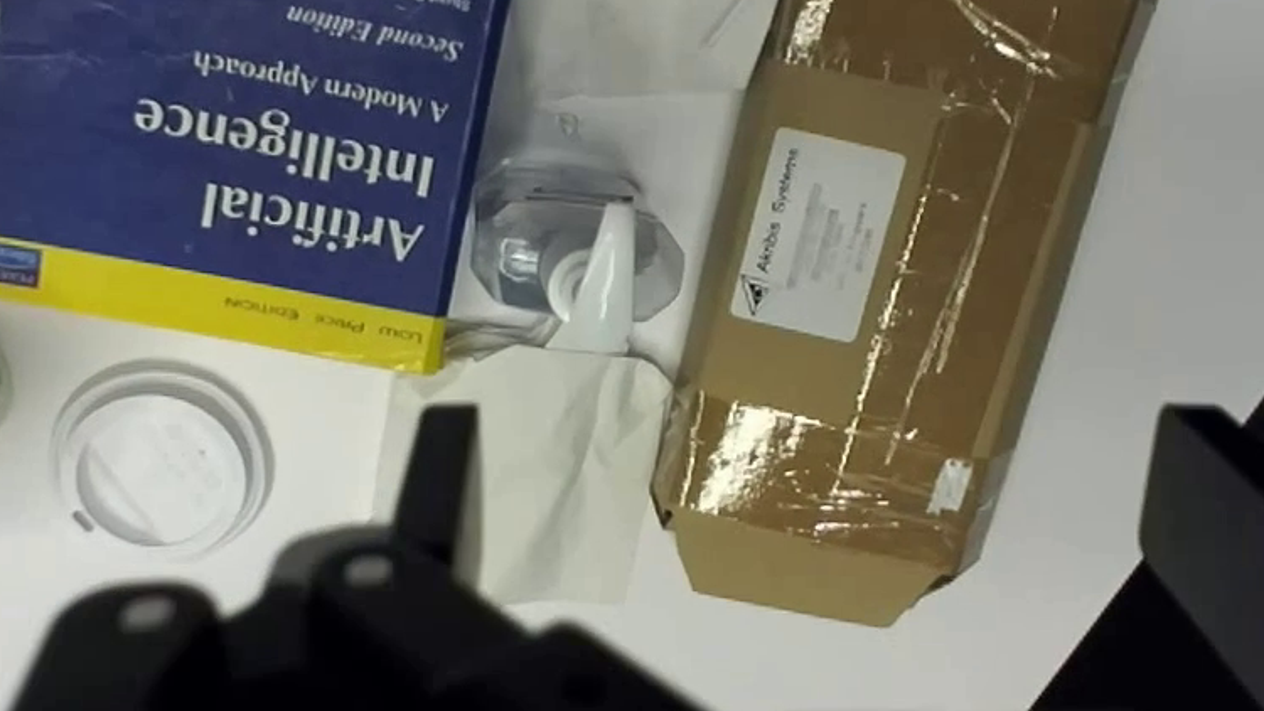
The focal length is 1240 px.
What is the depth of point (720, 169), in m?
0.525
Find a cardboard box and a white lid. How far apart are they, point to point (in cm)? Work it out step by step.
Cardboard box: at (907, 224), depth ≈ 48.4 cm
White lid: at (160, 459), depth ≈ 51.8 cm
Gap across the image ≈ 31.8 cm
Depth gap = 51.8 − 48.4 = 3.4 cm
Straight-line distance = √(gap across the image² + depth gap²) = √(31.8² + 3.4²) = 32.0 cm
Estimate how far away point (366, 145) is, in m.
0.464
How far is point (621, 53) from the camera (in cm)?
50.4
